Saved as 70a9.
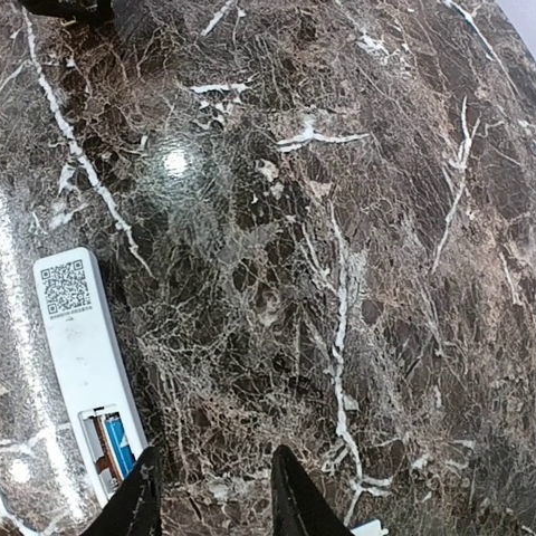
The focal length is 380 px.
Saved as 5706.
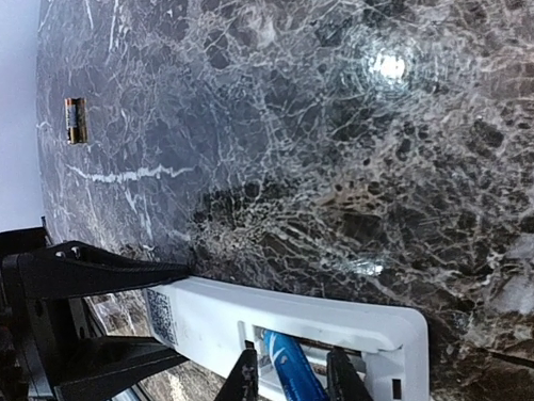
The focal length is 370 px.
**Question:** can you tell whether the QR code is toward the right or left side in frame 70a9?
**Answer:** left

